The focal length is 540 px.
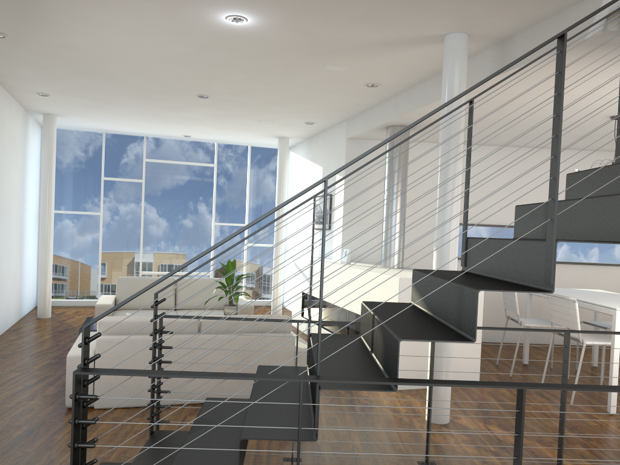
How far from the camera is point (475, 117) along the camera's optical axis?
462 cm

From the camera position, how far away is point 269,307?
804cm

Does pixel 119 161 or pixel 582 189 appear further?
pixel 119 161

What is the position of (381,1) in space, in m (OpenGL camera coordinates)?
(0.38, 1.31, -2.87)

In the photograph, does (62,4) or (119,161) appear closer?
(62,4)

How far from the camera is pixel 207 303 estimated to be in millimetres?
6104

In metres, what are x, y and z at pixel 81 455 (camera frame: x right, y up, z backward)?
(-0.72, -0.66, -1.68)

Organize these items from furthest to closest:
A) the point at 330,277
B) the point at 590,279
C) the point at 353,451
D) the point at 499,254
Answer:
the point at 590,279
the point at 330,277
the point at 353,451
the point at 499,254

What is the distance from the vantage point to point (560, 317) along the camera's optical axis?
4.07 metres

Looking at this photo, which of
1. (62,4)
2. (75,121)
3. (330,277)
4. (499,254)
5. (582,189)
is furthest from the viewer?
(75,121)

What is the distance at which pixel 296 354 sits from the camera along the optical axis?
2680 mm

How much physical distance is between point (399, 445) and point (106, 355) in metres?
1.84

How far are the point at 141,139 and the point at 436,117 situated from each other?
15.0ft

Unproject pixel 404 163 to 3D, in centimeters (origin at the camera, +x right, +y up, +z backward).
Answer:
(90, 79, -510)

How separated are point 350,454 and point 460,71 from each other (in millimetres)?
2313

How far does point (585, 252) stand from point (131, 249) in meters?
5.87

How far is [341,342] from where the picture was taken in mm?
2421

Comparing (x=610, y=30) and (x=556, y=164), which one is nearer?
(x=556, y=164)

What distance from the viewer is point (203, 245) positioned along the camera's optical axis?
7.93 m

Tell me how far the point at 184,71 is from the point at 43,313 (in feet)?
12.0

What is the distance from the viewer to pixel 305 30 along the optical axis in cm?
333

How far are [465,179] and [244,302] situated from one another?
375 centimetres

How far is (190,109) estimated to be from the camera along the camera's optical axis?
5.74 meters
